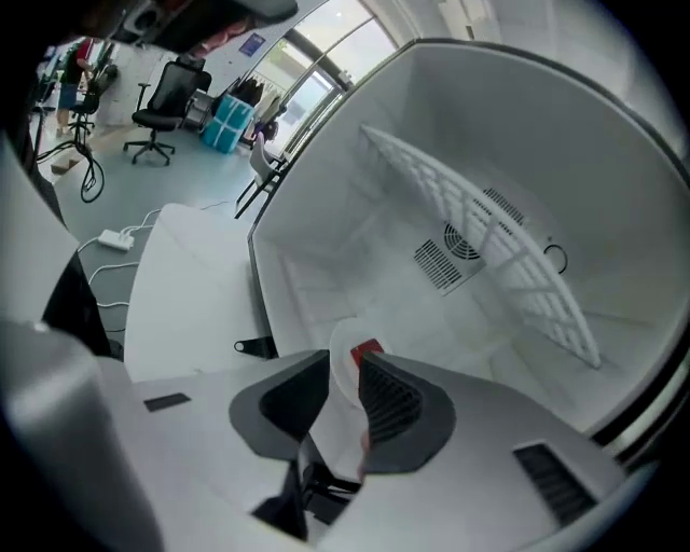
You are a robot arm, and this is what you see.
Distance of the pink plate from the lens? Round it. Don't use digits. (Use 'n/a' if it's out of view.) n/a
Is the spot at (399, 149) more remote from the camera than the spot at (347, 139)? No
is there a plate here Yes
